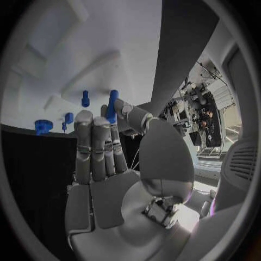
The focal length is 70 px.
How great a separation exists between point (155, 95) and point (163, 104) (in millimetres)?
95

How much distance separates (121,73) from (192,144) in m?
3.921

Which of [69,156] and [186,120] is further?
[186,120]

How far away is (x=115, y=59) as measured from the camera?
0.073 meters

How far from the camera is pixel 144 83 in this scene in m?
0.132

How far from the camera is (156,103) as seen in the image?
0.249 meters

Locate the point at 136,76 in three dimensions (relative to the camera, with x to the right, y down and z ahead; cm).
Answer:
(1.4, -7.2, 11.1)

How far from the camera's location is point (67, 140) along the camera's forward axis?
1.299 ft

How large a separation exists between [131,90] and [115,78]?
5.1 cm

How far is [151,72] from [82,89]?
11.7 centimetres

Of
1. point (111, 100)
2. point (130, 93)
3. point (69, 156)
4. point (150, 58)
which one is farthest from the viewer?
point (69, 156)

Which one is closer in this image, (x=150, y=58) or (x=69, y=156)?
(x=150, y=58)

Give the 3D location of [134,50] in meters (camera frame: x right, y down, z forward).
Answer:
(0.007, -0.077, 0.069)

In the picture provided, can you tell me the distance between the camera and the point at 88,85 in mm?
94

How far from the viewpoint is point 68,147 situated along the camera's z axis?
401mm

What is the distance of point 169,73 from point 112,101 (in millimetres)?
122

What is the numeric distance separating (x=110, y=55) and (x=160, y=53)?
7.2 centimetres

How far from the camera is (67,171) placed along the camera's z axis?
37.3cm

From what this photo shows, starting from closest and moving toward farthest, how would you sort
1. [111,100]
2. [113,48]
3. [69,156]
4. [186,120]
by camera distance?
[113,48] → [111,100] → [69,156] → [186,120]

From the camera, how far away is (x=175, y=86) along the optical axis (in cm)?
16.0

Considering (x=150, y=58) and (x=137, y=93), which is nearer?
(x=150, y=58)

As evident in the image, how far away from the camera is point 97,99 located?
136 mm

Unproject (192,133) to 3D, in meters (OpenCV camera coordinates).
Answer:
(2.916, 0.124, 2.603)
